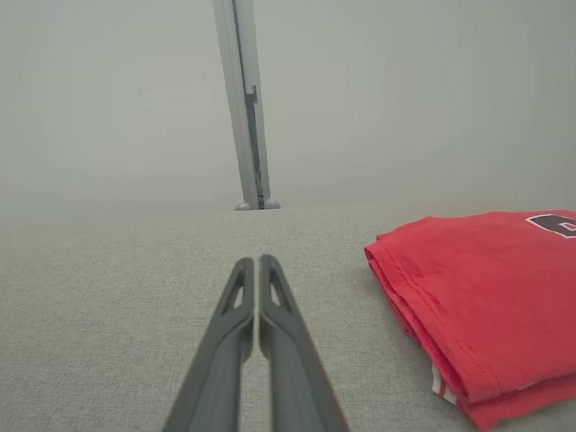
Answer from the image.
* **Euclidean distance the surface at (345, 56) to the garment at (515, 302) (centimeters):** 58
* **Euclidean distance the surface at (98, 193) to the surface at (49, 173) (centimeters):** 13
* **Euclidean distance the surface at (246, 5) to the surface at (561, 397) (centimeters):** 71
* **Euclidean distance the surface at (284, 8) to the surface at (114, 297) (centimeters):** 60
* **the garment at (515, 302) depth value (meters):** 0.22
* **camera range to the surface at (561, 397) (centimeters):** 19
